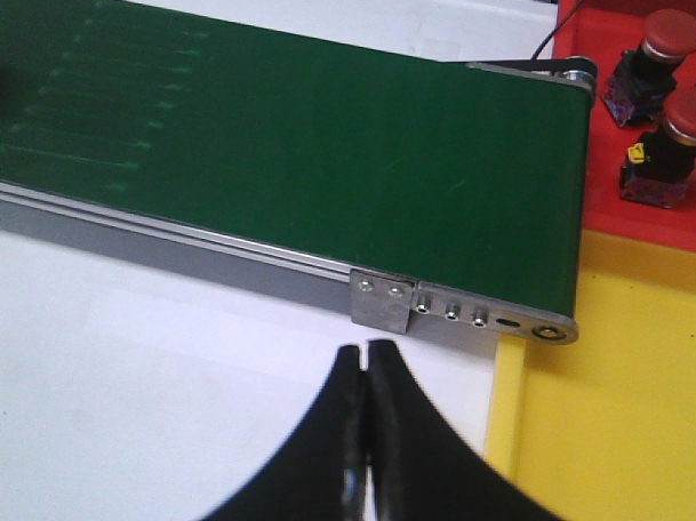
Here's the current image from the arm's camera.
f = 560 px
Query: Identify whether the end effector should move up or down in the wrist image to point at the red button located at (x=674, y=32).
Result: Up
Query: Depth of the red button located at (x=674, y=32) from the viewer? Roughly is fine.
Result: About 0.36 metres
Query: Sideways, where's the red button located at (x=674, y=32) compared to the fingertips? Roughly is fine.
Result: Right by 0.19 metres
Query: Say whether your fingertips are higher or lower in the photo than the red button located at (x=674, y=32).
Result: Lower
